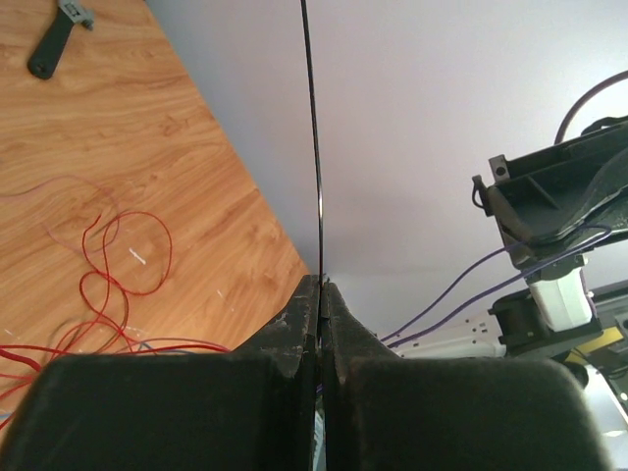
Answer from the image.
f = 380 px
Depth of the surface at (510, 352) from the viewer, in metres? 0.534
Depth of the surface at (137, 102) from the viewer, in metres? 0.573
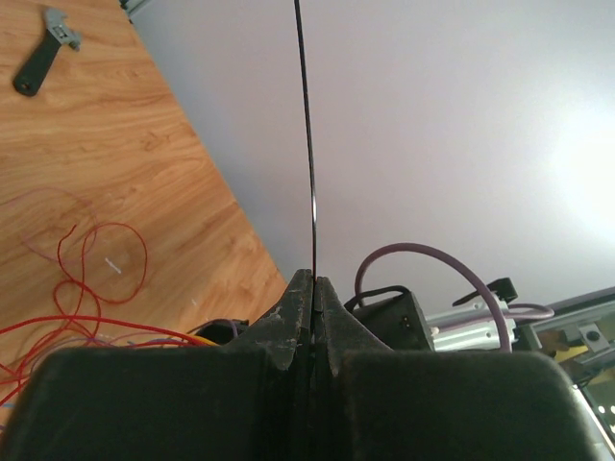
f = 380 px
Depth of the surface at (266, 335) from the viewer, in metres? 0.086
Depth of the surface at (414, 156) from the viewer, in metres? 0.792
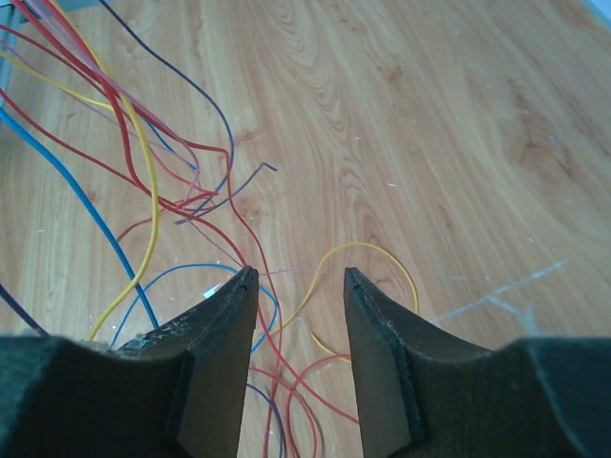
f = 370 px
Depth of the surface at (54, 178) from the viewer, in metres? 0.397
Depth of the surface at (519, 306) from the viewer, in metres? 0.289
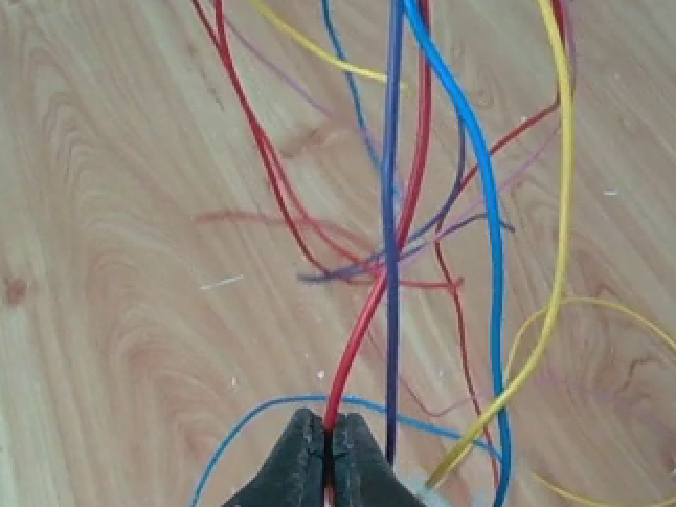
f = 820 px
Depth of the surface at (610, 457) from the viewer, in metres? 0.339
Depth of the surface at (331, 315) from the viewer, in metres? 0.387
